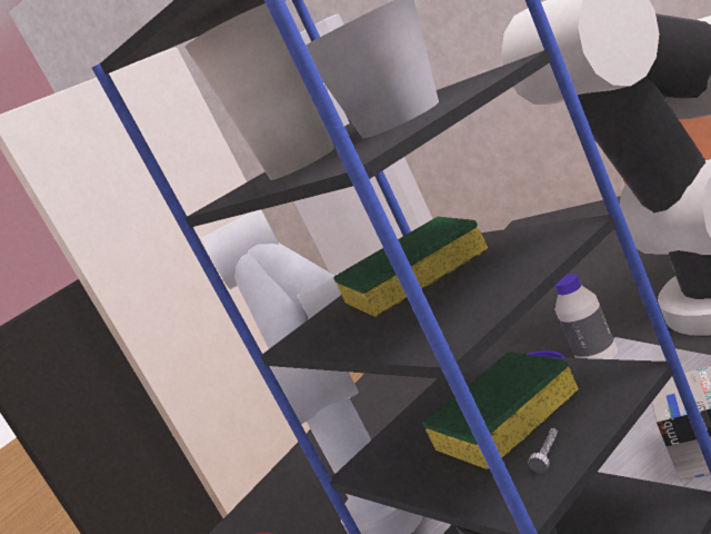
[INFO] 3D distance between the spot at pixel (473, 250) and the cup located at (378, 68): 18.4 cm
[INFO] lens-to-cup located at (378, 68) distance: 50.5 cm
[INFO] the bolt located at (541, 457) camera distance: 54.2 cm
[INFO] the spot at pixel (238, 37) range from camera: 51.9 cm
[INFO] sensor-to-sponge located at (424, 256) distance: 60.5 cm
